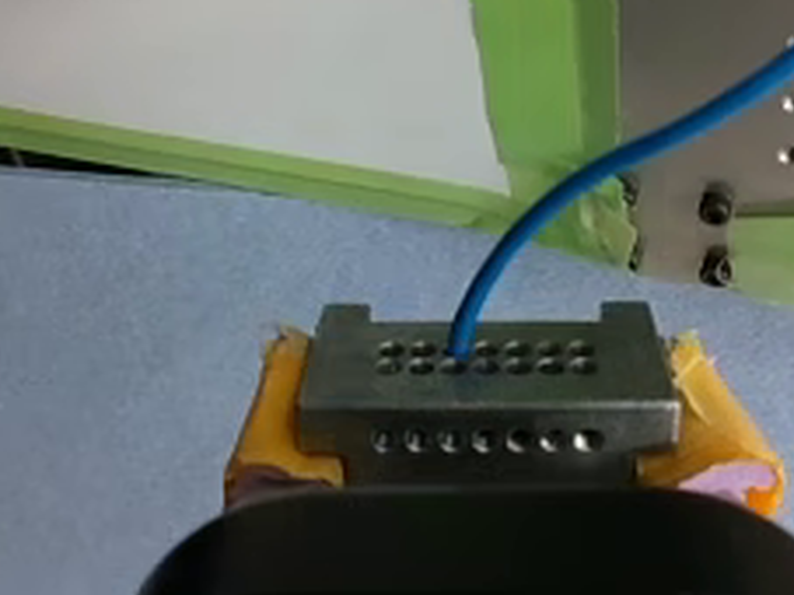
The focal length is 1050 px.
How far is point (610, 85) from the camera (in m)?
0.316
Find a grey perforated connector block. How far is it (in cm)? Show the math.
Position in the image: (547, 414)
Edge pixels: (299, 395), (673, 395)
Apparent size = 673 − 299 = 374 px
True size ≈ 4.1 cm
Depth = focal length × true size ÷ apparent size = 1050 × 4.1 ÷ 374 = 11.5 cm
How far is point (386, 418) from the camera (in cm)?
11.5
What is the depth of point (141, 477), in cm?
56.4
